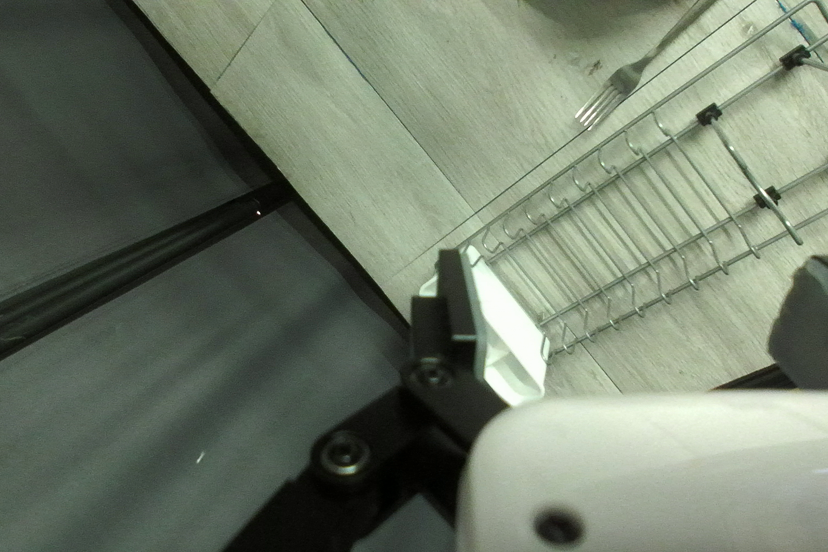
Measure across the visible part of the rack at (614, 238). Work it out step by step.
Physical span ≈ 16.3 cm
Edges: (638, 115), (740, 260)
Apparent span = sqrt((740 - 638)^2 + (260 - 115)^2) = 177 px
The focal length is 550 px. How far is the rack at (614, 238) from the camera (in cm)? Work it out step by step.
Depth = focal length * physical span / apparent span = 550 * 16.3 / 177 = 50.6 cm
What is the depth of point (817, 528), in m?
0.063
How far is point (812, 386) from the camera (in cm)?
13.5
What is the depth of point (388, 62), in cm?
56.1
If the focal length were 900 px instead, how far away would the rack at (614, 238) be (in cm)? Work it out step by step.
Depth = focal length * physical span / apparent span = 900 * 16.3 / 177 = 82.9 cm
